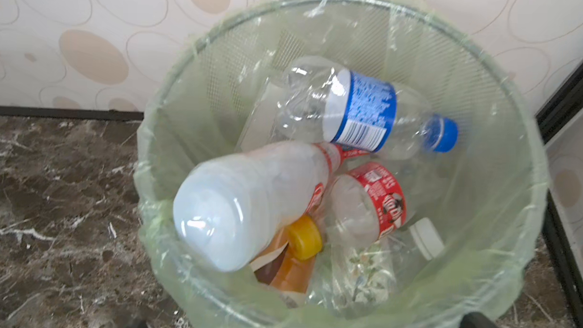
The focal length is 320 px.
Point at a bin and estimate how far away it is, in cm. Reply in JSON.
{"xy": [376, 31], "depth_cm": 29.1}
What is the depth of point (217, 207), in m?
0.16
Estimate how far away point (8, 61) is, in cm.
54.7
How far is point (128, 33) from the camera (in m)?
0.49
